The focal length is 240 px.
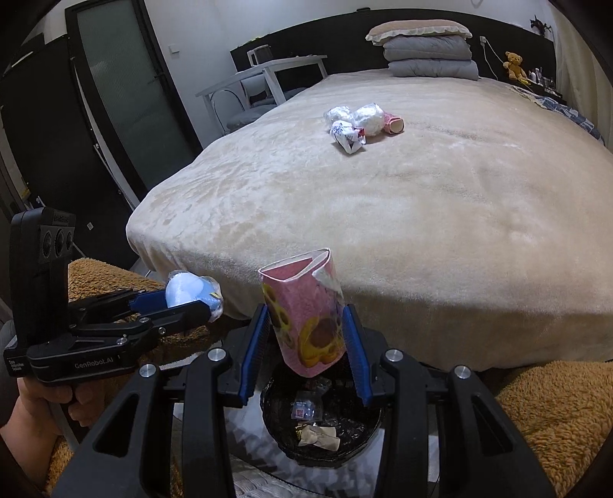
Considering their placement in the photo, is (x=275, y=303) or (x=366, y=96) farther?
(x=366, y=96)

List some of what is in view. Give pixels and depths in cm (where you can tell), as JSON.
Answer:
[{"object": "small pink cup", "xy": [395, 125], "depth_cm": 31.9}, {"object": "pink snack carton", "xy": [303, 314], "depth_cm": 10.1}, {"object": "dark door", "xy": [127, 100]}]

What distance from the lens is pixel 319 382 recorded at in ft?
1.699

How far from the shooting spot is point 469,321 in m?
0.166

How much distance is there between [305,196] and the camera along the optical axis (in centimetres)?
27.5

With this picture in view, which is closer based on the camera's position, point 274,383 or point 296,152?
point 296,152

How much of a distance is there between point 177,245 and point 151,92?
5.504ft

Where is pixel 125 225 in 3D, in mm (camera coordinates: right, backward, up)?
(-1079, -1121, 175)

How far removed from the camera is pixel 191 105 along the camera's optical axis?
145.4 cm

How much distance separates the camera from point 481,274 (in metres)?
0.156

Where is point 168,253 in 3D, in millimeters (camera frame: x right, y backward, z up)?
(-207, -319, 1)

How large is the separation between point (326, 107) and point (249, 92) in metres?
1.553

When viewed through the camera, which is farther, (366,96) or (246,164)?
(366,96)

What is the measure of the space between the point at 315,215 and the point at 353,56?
1.984m

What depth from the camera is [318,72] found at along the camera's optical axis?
157.4 centimetres

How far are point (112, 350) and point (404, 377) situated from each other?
13.1 centimetres

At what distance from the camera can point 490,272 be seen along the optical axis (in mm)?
153

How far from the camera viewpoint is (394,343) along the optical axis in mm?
236
